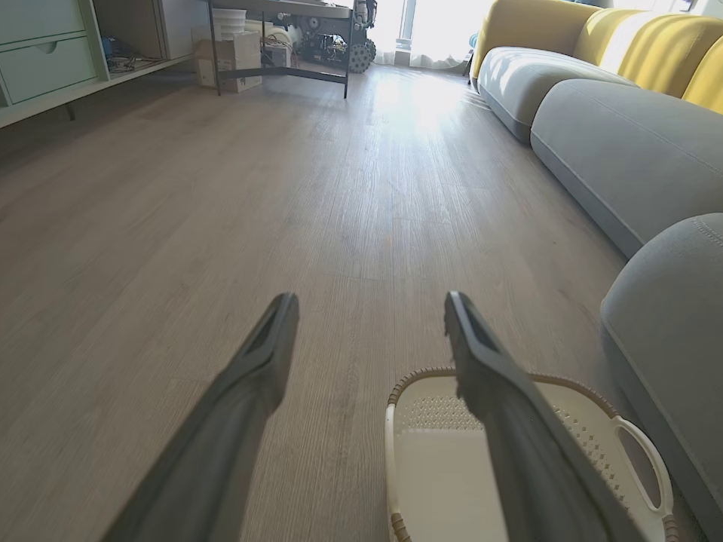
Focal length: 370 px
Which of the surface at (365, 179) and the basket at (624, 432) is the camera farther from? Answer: the surface at (365, 179)
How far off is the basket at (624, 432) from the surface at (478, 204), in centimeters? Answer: around 91.9 cm
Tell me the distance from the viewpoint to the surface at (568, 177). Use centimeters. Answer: around 128.2 cm
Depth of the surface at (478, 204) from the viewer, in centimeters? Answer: around 123.8 cm
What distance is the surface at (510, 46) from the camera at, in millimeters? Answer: around 2514 mm
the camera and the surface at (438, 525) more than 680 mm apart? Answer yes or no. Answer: no
